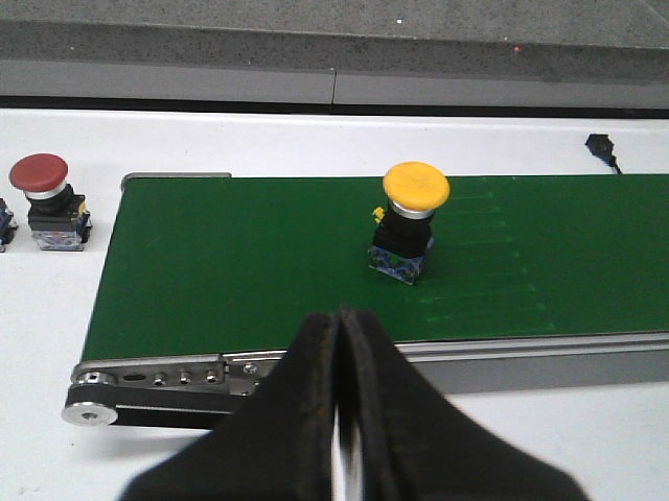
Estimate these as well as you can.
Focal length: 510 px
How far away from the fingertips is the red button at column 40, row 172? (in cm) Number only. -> 34.0
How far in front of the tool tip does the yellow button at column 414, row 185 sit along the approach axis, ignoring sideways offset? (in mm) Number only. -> 194
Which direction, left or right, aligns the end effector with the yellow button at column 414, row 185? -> right
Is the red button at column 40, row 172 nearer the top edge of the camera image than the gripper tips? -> yes
